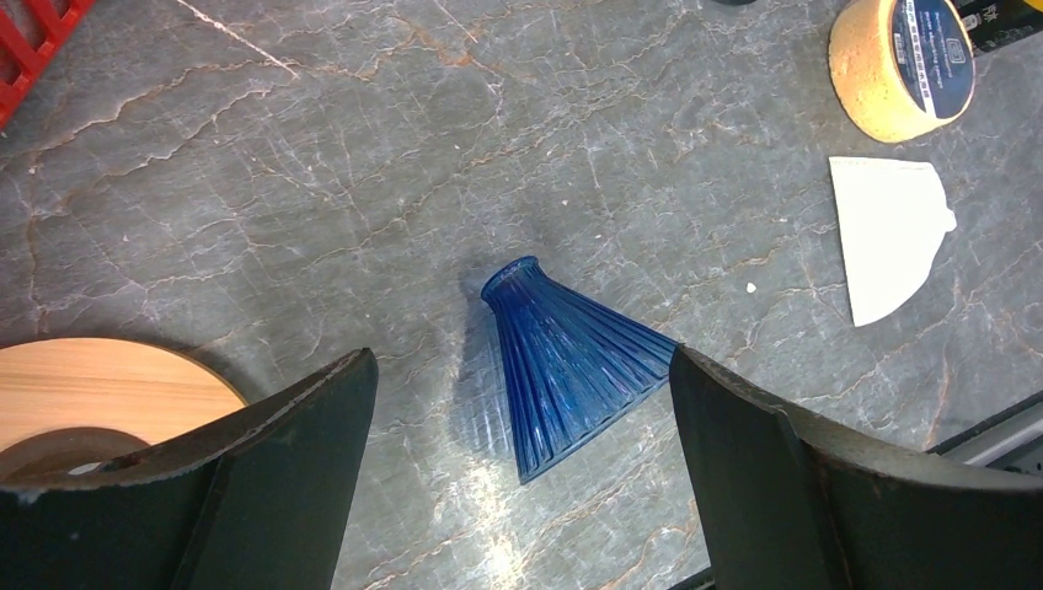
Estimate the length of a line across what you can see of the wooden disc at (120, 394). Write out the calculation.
Real size: about 3.1 cm
Endpoints: (117, 339), (122, 432)
Size in pixels = sqrt((122 - 117)^2 + (432 - 339)^2) = 93 px
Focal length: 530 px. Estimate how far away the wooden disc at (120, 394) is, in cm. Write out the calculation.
Distance from the camera = focal length * real size / size in pixels = 530 * 3.1 / 93 = 17.7 cm
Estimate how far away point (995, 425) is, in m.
0.428
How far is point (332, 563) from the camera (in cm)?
11.4
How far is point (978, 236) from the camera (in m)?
0.439
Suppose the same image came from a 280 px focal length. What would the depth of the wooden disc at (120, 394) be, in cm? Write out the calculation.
Distance from the camera = focal length * real size / size in pixels = 280 * 3.1 / 93 = 9.3 cm
